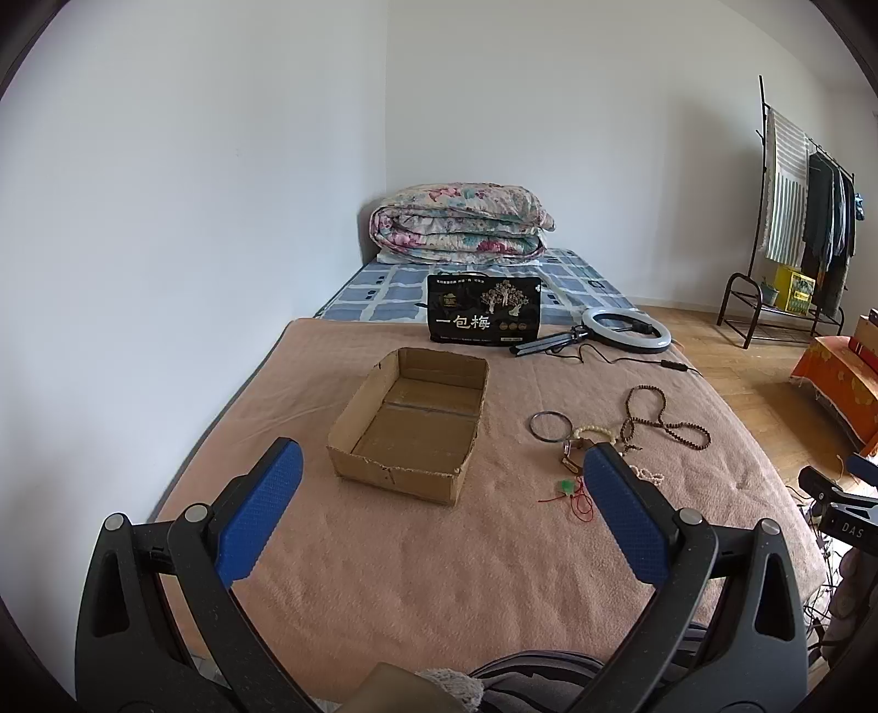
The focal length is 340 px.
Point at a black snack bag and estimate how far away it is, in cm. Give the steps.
Location: (471, 307)
Endpoints: (427, 307), (539, 311)
Apparent span = √((539 − 427)² + (311 − 307)²) = 112 px
Actual span ≈ 23.2 cm
Depth = focal length × actual span / apparent span = 340 × 23.2 / 112 = 70.4 cm
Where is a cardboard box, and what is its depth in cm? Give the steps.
Location: (406, 429)
Endpoints: (350, 401), (476, 435)
Apparent span = √((476 − 350)² + (435 − 401)²) = 131 px
Actual span ≈ 18.6 cm
Depth = focal length × actual span / apparent span = 340 × 18.6 / 131 = 48.3 cm
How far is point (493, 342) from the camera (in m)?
0.715
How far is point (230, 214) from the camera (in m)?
0.500
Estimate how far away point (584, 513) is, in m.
0.350
